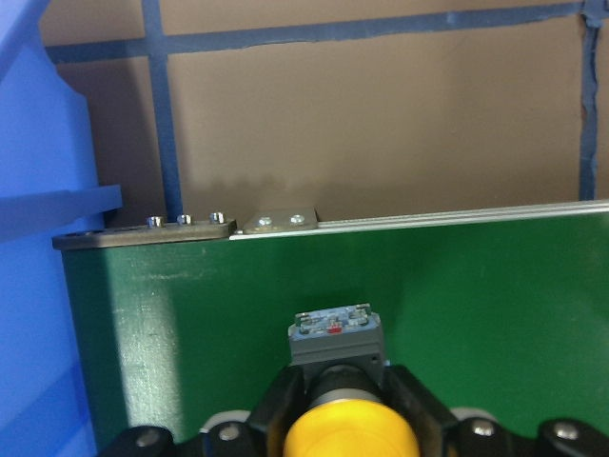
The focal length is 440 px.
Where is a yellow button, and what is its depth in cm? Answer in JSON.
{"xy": [343, 427], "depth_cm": 11.4}
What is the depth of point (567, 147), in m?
0.256
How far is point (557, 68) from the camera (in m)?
0.250
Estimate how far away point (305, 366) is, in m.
0.155
